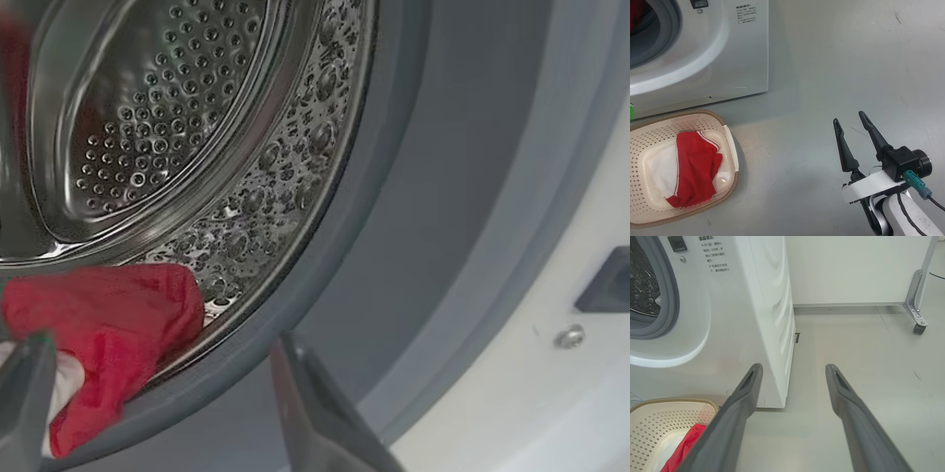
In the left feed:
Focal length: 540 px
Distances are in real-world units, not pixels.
distance between the spot at pixel <503, 114> and the spot at pixel <250, 343>: 94 mm
nearer the camera, the spot at pixel <625, 135> or the spot at pixel <578, 398>: The spot at pixel <625, 135>
nearer item, the spot at pixel <503, 114> vs the spot at pixel <250, 343>: The spot at pixel <503, 114>
the spot at pixel <552, 145> range from camera: 110 mm
sensor-to-spot at pixel <489, 102> distance: 108 mm
lens-to-spot at pixel <442, 301> distance: 124 mm
3D dist the spot at pixel <578, 398> to the spot at pixel <625, 135>: 90 mm
